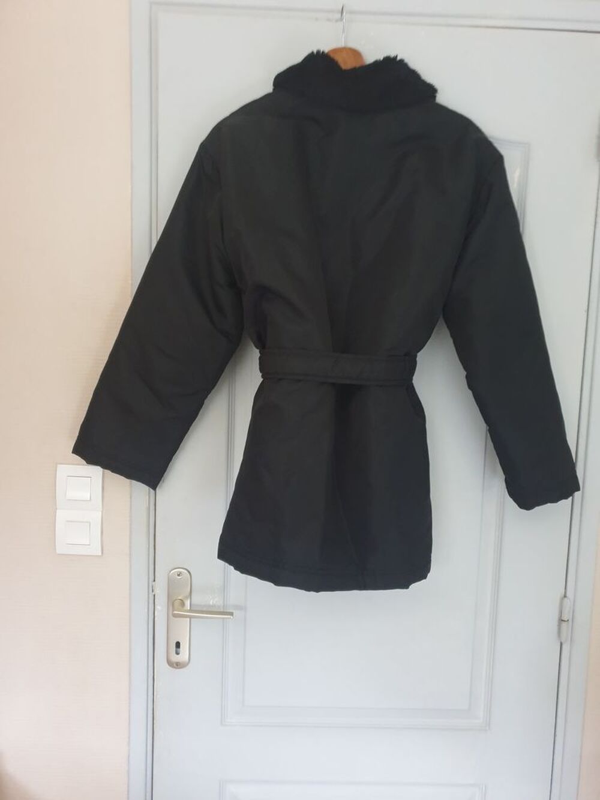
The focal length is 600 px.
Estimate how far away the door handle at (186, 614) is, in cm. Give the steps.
Opposite edges: (182, 567), (182, 668)
Actual size ≈ 17.4 cm
Size in pixels = 668 − 567 = 101 px
Depth = focal length × actual size ÷ size in pixels = 600 × 17.4 ÷ 101 = 103.4 cm
